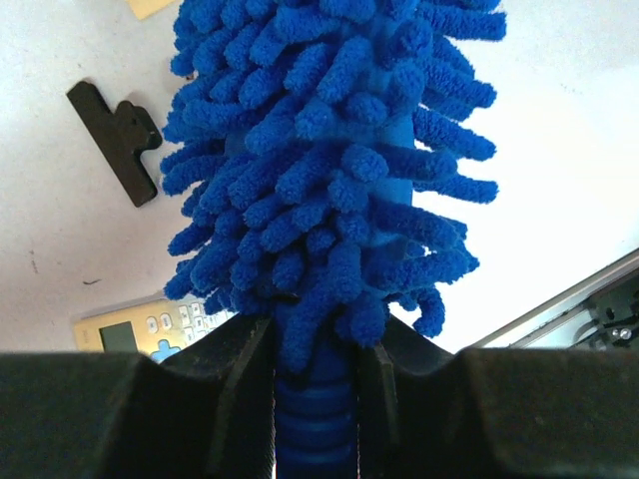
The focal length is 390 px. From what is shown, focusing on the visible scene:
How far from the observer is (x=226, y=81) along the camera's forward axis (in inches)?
3.84

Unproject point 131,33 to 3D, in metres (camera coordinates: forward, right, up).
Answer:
(0.301, -0.146, 0.159)

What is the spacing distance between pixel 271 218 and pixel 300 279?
17 mm

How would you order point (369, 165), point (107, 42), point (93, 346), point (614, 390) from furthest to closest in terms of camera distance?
point (107, 42), point (93, 346), point (369, 165), point (614, 390)

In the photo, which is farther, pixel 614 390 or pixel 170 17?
pixel 170 17

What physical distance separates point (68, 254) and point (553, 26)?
45.0 cm

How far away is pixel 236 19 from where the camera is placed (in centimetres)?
9.7

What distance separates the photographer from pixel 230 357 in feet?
0.253

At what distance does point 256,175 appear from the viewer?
93mm

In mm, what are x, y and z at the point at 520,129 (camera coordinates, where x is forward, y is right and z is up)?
(340, 175, 96)

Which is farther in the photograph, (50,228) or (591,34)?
(591,34)

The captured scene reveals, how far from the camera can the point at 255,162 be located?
9.5 centimetres

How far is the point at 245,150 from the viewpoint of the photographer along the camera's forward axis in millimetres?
102

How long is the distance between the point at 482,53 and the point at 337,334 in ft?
1.096

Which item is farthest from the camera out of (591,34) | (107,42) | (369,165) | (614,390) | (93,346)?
(591,34)

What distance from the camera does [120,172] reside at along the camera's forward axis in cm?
29.1

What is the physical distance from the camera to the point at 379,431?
0.068 meters

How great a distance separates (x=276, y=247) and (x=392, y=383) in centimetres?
4.2

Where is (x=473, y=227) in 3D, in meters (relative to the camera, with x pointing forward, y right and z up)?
(0.332, 0.130, 0.010)

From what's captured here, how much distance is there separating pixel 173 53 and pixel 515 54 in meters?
0.290

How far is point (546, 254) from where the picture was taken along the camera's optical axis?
0.339 meters

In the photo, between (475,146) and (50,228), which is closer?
(475,146)

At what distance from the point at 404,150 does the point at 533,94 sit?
1.052ft
